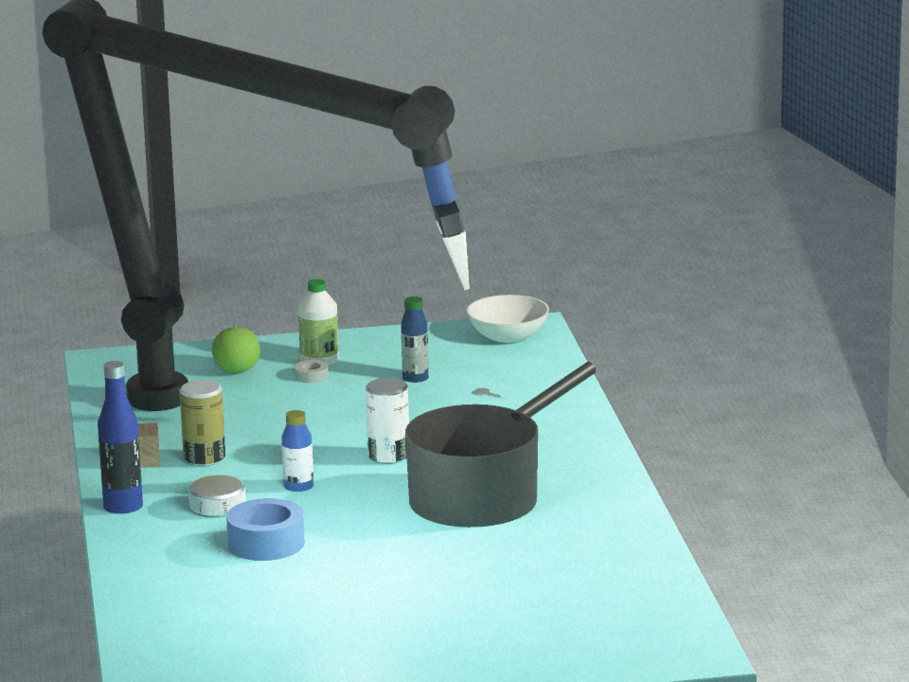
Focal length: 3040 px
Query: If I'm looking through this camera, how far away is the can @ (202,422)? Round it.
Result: 470 centimetres
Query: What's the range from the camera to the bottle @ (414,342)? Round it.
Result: 500 centimetres
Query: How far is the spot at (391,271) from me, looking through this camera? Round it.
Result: 748 centimetres
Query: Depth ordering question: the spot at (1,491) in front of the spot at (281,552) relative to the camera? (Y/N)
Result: N
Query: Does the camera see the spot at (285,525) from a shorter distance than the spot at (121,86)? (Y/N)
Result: Y
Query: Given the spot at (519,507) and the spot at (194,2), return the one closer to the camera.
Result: the spot at (519,507)
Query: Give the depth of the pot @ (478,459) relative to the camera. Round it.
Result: 446 centimetres
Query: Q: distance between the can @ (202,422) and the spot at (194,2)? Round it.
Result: 321 centimetres
